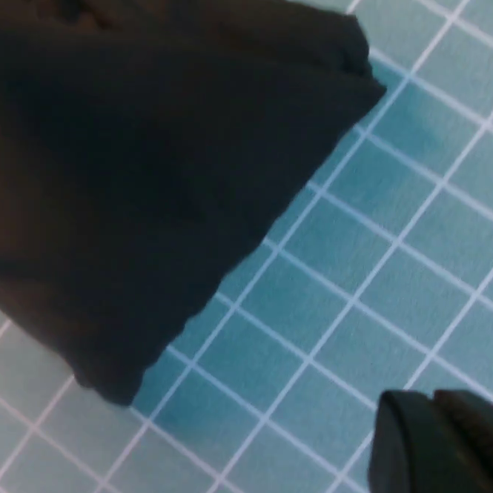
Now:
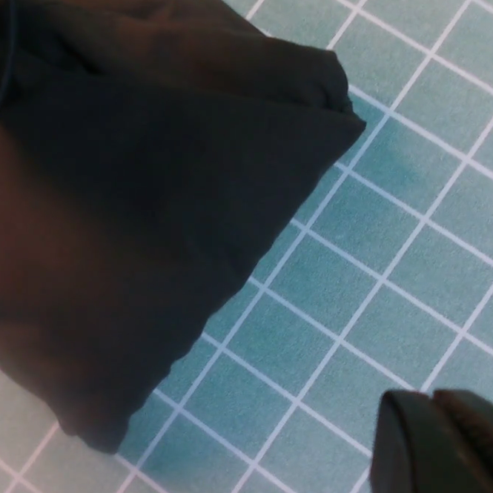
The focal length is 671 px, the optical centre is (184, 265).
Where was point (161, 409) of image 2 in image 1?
[175, 365]
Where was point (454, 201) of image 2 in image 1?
[472, 165]
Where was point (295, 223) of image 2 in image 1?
[311, 186]
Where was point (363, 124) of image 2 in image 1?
[383, 88]
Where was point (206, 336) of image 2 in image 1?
[219, 295]
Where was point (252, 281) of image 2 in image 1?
[266, 242]
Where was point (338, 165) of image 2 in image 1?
[356, 129]
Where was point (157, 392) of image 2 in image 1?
[170, 349]
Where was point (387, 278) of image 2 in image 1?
[402, 241]
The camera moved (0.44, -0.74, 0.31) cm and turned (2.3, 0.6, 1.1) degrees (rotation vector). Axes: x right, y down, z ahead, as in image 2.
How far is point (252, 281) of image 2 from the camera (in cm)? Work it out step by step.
Same point in image 1: (266, 242)
Lens distortion: small
Corrected for the turn = (266, 242) rotated by (-2.3, -0.6, -1.1) degrees = (259, 267)
Disparity in y = 267 - 281 = -14 px
Pixels from centre = 267 - 265 = 2 px
Depth = (focal length × move down - pixels from centre × move ahead) / disparity = (671 × (-0.74) - 2 × 0.31) / (-14) = (-496.54 - 0.62) / (-14) = -497.16 / (-14) = 35.5 cm
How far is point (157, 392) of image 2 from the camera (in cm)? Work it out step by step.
Same point in image 1: (170, 349)
Lens distortion: small
Corrected for the turn = (170, 349) rotated by (-2.3, -0.6, -1.1) degrees = (165, 377)
Disparity in y = 377 - 392 = -15 px
Pixels from centre = 377 - 265 = 112 px
Depth = (focal length × move down - pixels from centre × move ahead) / disparity = (671 × (-0.74) - 112 × 0.31) / (-15) = (-496.54 - 34.72) / (-15) = -531.26 / (-15) = 35.4 cm
